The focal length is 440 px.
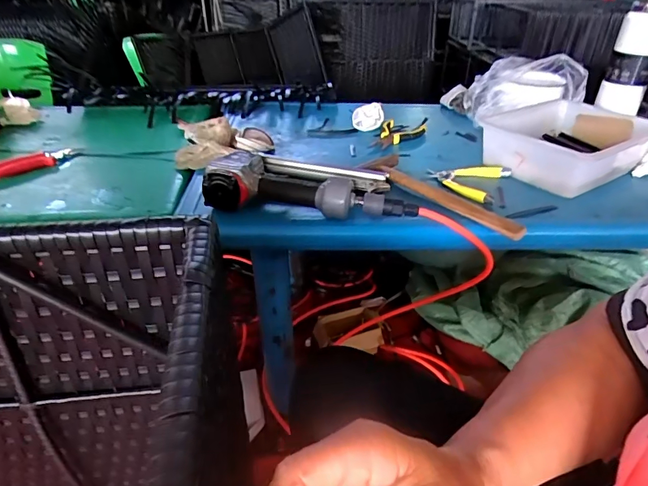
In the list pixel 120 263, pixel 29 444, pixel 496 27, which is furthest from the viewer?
pixel 496 27

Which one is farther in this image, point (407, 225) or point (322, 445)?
point (407, 225)

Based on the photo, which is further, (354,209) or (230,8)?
(230,8)

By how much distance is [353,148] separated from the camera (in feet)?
2.69

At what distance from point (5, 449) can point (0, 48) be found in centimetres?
177.1

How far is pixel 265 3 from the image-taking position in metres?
1.95

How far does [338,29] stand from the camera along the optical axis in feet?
5.62

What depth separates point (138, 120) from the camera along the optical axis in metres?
0.97

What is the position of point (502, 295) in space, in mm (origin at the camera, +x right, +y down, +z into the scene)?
(419, 123, 1023)

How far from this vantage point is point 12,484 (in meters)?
0.51

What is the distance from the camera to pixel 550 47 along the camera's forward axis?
1477 mm

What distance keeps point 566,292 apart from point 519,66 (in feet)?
1.70

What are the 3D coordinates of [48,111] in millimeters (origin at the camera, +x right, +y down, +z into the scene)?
(-619, -297, 979)

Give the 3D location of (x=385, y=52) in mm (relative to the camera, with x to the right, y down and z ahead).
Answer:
(291, -894, 2047)

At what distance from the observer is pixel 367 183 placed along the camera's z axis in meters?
0.64

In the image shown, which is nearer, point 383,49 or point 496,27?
point 496,27

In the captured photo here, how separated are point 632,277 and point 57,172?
3.973ft

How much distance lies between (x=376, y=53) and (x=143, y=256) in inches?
77.96

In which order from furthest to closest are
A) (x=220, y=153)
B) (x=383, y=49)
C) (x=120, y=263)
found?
(x=383, y=49) → (x=220, y=153) → (x=120, y=263)

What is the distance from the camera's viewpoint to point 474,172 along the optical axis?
72.1 cm

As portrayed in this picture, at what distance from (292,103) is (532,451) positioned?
2.941 feet

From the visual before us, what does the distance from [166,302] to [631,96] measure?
3.252 ft

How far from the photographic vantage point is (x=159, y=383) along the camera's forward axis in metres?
0.44
